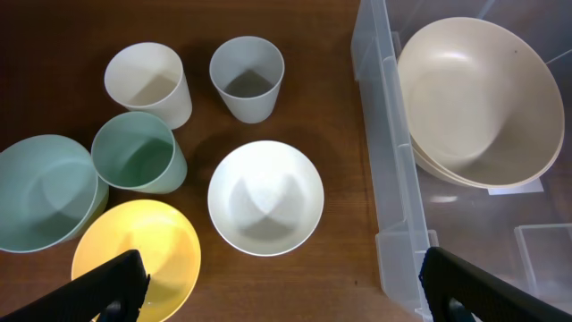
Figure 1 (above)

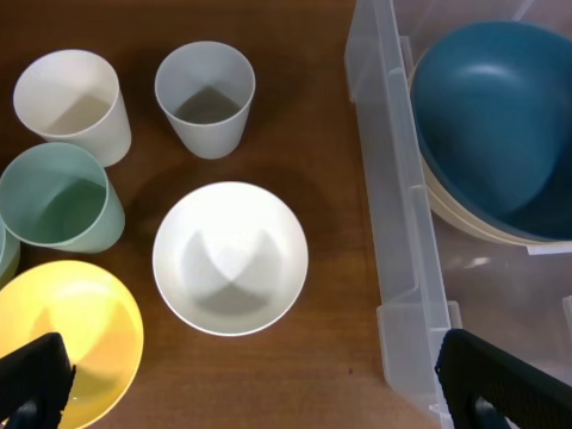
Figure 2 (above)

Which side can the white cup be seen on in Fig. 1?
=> Left
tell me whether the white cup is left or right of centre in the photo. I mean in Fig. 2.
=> Left
